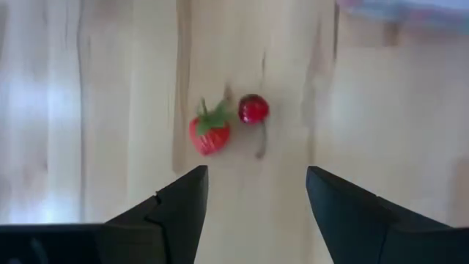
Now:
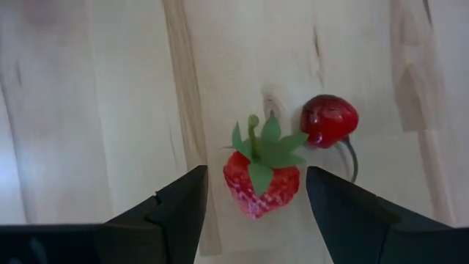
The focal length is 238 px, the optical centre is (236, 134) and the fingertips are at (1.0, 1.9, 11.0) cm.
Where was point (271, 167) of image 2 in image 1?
[211, 127]
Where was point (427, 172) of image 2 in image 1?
[307, 153]
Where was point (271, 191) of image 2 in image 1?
[209, 140]
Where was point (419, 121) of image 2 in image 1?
[311, 122]
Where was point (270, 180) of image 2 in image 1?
[208, 134]
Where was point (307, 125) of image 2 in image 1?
[239, 108]
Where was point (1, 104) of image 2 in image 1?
[76, 61]
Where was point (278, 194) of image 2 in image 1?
[212, 143]
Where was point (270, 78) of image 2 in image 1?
[231, 75]
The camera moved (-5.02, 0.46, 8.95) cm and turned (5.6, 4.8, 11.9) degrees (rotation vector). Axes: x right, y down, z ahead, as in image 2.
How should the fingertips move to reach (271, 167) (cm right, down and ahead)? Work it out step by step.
Same point in image 1: (211, 127)
Lens distortion: small
Without the rotation = (211, 127) rotated by (-5.6, -4.8, -11.9) degrees = (192, 158)
Shift in x = 192 - 271 = -79 px
Pixels from centre = 192 - 236 = -44 px
Depth = (focal length * move right - pixels from centre * move ahead) / shift = (238 * (-5.02) - (-44) * 8.95) / (-79) = (-1194.76 - (-393.8)) / (-79) = -800.96 / (-79) = 10.1 cm
Right of the camera = (x - centre x) * depth / focal length = (271 - 236) * 10.1 / 238 = 1.5 cm
Down from the camera = (y - centre y) * depth / focal length = (167 - 134) * 10.1 / 238 = 1.4 cm
Offset = (right, down, depth) - fingertips = (1.5, 1.4, 10.1) - (1.0, 1.9, 11.0) = (0.5, -0.5, -0.9) cm
Between the fingers? yes
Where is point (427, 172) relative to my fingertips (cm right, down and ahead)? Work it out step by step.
Same point in image 1: (307, 153)
Lens distortion: small
Without the rotation = (307, 153) rotated by (-5.6, -4.8, -11.9) degrees = (291, 163)
Shift in x = 291 - 427 = -136 px
Pixels from centre = 291 - 236 = 55 px
Depth = (focal length * move right - pixels from centre * move ahead) / shift = (238 * (-5.02) - 55 * 8.95) / (-136) = (-1194.76 - 492.25) / (-136) = -1687.01 / (-136) = 12.4 cm
Right of the camera ~ 10.1 cm
Down from the camera ~ 2.0 cm
Offset = (right, down, depth) - fingertips = (10.1, 2.0, 12.4) - (1.0, 1.9, 11.0) = (9.1, 0.1, 1.4) cm
Between the fingers? no
